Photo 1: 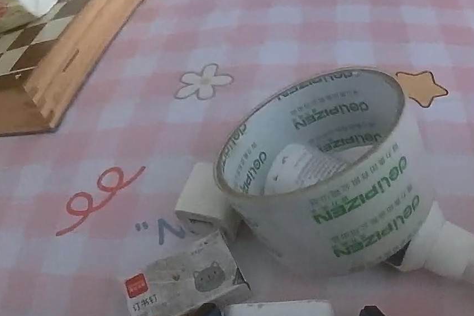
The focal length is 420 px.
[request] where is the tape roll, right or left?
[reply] right
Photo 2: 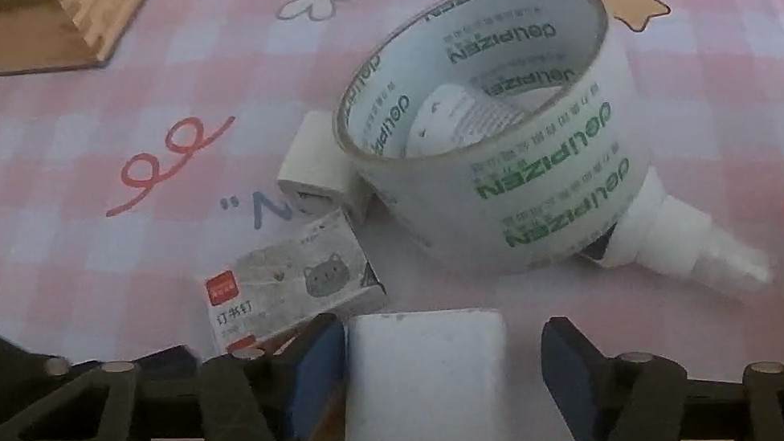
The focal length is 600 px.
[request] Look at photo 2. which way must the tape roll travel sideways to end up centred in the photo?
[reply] left
